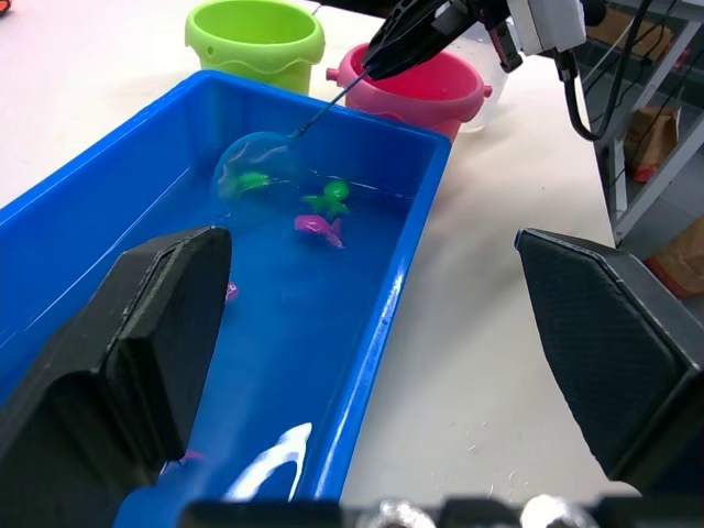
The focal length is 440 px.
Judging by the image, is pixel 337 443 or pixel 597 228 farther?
pixel 597 228

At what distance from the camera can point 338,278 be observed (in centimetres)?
27.4

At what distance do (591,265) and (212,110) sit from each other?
304 mm

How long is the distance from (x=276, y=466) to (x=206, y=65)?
0.29 m

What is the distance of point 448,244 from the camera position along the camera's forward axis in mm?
321

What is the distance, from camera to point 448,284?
29.5cm

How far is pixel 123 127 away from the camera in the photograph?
0.827ft

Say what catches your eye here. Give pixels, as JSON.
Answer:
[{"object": "pink bucket", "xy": [424, 86]}, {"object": "net", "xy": [255, 173]}]

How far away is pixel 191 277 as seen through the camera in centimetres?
7.1

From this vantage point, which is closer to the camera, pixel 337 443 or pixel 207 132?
pixel 337 443

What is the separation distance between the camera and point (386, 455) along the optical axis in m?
0.21

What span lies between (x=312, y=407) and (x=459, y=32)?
0.24 metres

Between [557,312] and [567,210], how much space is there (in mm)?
339

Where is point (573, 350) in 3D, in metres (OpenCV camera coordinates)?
(0.039, 0.015, 0.076)

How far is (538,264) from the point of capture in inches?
3.58

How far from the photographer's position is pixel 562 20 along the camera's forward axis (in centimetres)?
22.2

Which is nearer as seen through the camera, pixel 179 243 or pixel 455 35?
pixel 179 243

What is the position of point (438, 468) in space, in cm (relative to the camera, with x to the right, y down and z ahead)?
(4.3, 10.1, 21.3)
